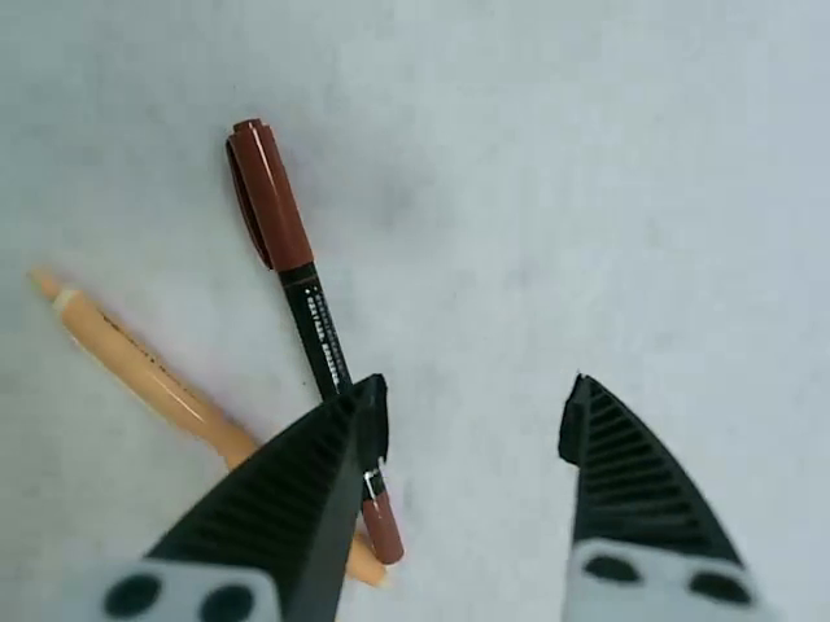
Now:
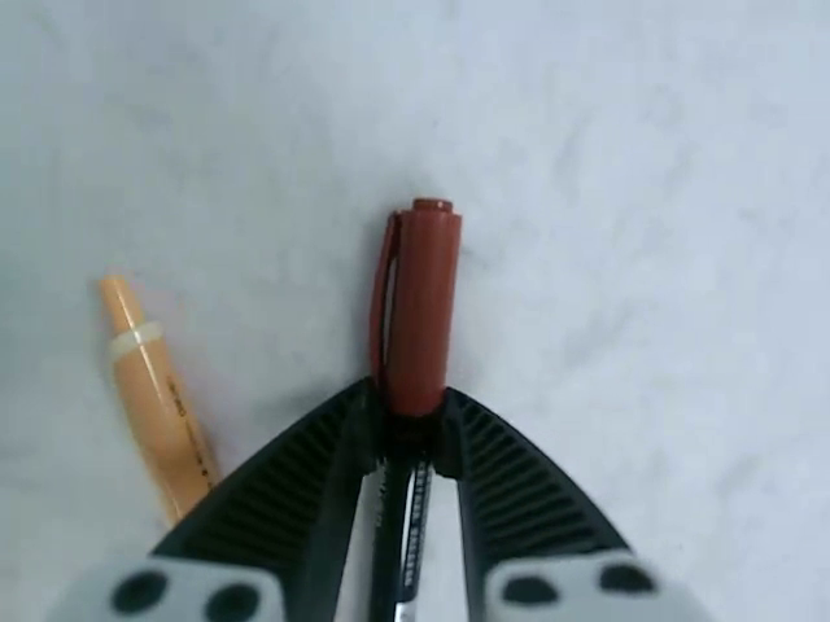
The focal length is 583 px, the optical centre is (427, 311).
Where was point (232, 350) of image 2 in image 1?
[156, 283]
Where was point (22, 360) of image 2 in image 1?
[26, 320]
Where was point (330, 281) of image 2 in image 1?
[206, 221]
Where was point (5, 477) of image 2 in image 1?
[38, 400]
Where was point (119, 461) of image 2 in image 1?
[106, 374]
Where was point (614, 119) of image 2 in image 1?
[370, 55]
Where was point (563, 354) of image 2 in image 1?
[386, 234]
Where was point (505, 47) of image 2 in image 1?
[276, 25]
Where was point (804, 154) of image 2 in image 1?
[523, 41]
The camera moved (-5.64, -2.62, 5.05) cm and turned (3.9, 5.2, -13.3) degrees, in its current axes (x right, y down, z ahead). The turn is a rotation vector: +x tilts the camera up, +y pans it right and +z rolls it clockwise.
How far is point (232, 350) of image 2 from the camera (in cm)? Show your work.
In image 1: (156, 283)
Lens distortion: small
Without the rotation = (156, 283) rotated by (-3.9, -5.2, 13.3) degrees = (101, 251)
Shift in x = 101 - 232 = -131 px
Pixels from centre = 101 - 427 = -326 px
Depth = (focal length · move right - pixels from centre · move ahead) / shift = (583 · (-5.64) - (-326) · 5.05) / (-131) = (-3288.12 - (-1646.3)) / (-131) = -1641.82 / (-131) = 12.5 cm
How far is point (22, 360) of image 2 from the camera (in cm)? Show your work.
In image 1: (26, 320)
Lens distortion: small
Without the rotation = (26, 320) rotated by (-3.9, -5.2, 13.3) degrees = (-51, 256)
Shift in y = 256 - 360 = -104 px
Pixels from centre = 256 - 311 = -55 px
Depth = (focal length · move down - pixels from centre · move ahead) / shift = (583 · (-2.62) - (-55) · 5.05) / (-104) = (-1527.46 - (-277.75)) / (-104) = -1249.71 / (-104) = 12.0 cm
